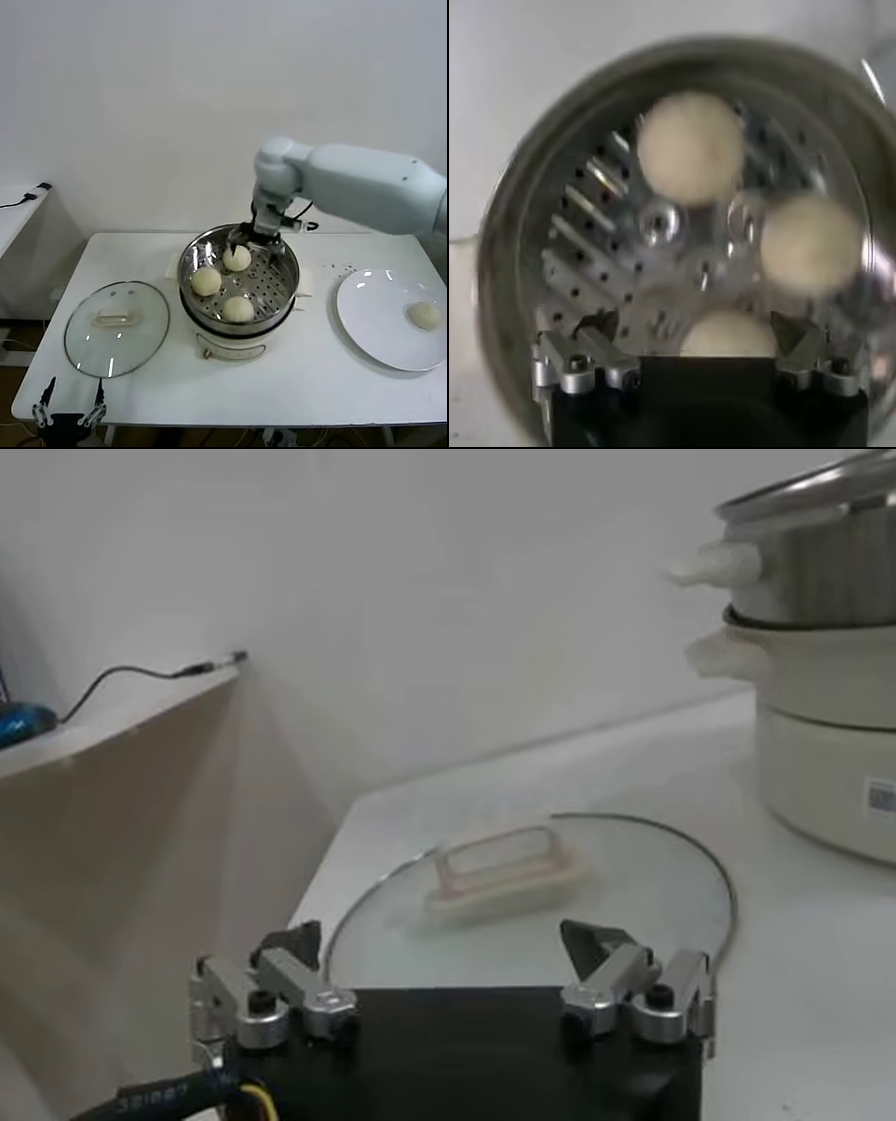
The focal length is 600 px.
In camera coordinates, pixel (743, 1094) has a depth of 26.2 cm.
Depth comparison of pixel (736, 650) and the lid at (531, 888): the farther is the lid at (531, 888).
From the viewpoint of this photo, pixel (35, 581) is 74.4 cm away.
Of pixel (844, 1076) and pixel (257, 555), the more remote from the camera is pixel (257, 555).
